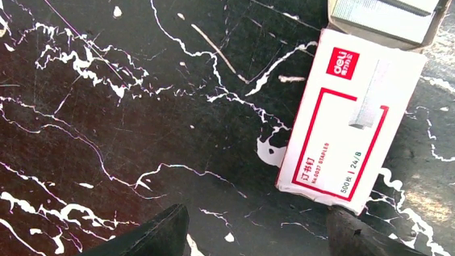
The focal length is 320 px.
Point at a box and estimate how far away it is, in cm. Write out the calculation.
Position in the image: (361, 83)
Edge pixels: (326, 203), (374, 43)
Apparent size = sqrt((374 - 326)^2 + (203 - 43)^2) = 167 px
Real size ≈ 6.6 cm
Distance from the camera = focal length * real size / apparent size = 320 * 6.6 / 167 = 12.6 cm
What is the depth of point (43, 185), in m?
0.203
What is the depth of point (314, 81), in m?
0.122
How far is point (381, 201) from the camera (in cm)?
14.4
